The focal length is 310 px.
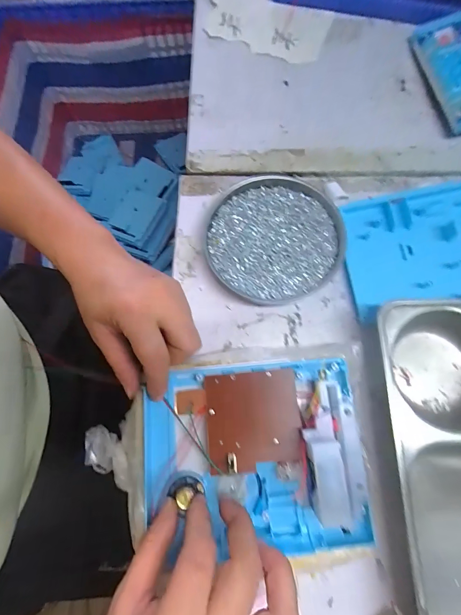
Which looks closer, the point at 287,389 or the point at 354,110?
the point at 287,389

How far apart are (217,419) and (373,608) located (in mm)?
192

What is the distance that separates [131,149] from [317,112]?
1012 mm

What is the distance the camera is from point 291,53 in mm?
394

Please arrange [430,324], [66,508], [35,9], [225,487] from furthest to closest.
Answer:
[35,9], [66,508], [430,324], [225,487]

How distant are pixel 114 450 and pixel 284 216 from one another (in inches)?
10.67

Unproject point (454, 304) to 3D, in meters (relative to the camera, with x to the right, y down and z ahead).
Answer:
(0.193, -0.003, 0.268)

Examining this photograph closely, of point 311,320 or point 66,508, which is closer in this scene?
point 311,320

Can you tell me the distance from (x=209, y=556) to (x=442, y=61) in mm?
528

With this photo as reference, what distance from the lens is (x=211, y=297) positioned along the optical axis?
315 mm

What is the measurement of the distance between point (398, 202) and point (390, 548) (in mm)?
312

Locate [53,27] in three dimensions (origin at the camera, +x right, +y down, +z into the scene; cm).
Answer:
(-45.9, -72.4, 80.5)

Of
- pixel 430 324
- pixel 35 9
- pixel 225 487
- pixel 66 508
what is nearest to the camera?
pixel 225 487

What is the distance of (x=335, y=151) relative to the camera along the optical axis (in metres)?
0.350

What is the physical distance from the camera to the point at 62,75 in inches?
38.16

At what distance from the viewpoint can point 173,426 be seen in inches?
9.93

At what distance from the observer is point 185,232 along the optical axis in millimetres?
334

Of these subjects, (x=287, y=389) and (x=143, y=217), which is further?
(x=143, y=217)

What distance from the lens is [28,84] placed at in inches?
39.18

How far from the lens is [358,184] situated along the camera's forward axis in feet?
1.137

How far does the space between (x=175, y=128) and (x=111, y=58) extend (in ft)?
0.883

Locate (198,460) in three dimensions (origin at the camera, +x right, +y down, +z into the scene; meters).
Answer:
(-0.025, 0.120, 0.245)

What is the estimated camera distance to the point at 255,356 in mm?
260
